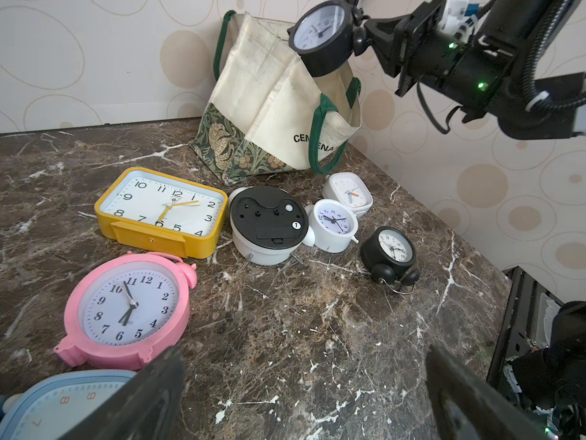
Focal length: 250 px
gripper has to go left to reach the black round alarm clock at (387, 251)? no
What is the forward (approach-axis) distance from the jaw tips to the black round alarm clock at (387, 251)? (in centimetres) Approximately 28.4 cm.
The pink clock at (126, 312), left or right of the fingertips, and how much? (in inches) Just about 7.2 in left.
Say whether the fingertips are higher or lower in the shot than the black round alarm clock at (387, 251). In the shot, the fingertips appear lower than the black round alarm clock at (387, 251).
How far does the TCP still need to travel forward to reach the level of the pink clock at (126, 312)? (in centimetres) Around 12.1 cm forward.
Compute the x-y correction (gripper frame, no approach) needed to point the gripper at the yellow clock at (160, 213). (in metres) Move 0.198 m left and 0.057 m down.
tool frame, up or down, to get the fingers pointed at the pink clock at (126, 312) Go down.
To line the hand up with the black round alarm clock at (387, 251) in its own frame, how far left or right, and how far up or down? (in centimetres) It's 13.8 cm right and 14.3 cm down.
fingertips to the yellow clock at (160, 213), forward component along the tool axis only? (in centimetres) Approximately 24.3 cm.
